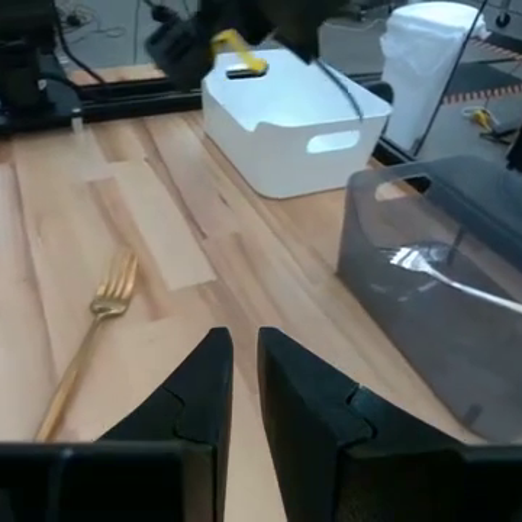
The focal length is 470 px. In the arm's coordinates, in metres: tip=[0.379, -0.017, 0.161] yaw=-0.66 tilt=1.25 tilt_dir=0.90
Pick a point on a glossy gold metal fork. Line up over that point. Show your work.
Glossy gold metal fork: at (83, 354)
Where the gripper would land: below the image
Gap right in the image ≈ -0.087 m
Gap up in the image ≈ 0.132 m
Image right, in the arm's axes = (cos(yaw), sin(yaw)) = (cos(-0.66), sin(-0.66)) = (0.790, -0.613)
Image up, in the arm's axes = (-sin(yaw), cos(yaw)) = (0.613, 0.790)
Move = gap right × image right + gap up × image up = -0.087 × (0.790, -0.613) + 0.132 × (0.613, 0.790) = (0.012, 0.158) m
Target = tip + move = (0.379, -0.017) + (0.012, 0.158) = (0.391, 0.141) m
Distance to move = √(0.012² + 0.158²) = 0.158 m
Already lined up (within 0.02 m)? 0.158 ≥ 0.02, so no
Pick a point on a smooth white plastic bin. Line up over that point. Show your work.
Smooth white plastic bin: at (293, 129)
Where the gripper would land: below the image
Gap right in the image ≈ 0.068 m
Gap up in the image ≈ 0.326 m
Image right, in the arm's axes = (cos(yaw), sin(yaw)) = (cos(-0.66), sin(-0.66)) = (0.790, -0.613)
Image up, in the arm's axes = (-sin(yaw), cos(yaw)) = (0.613, 0.790)
Move = gap right × image right + gap up × image up = 0.068 × (0.790, -0.613) + 0.326 × (0.613, 0.790) = (0.254, 0.216) m
Target = tip + move = (0.379, -0.017) + (0.254, 0.216) = (0.633, 0.199) m
Distance to move = √(0.254² + 0.216²) = 0.333 m
Already lined up (within 0.02 m)? 0.333 ≥ 0.02, so no
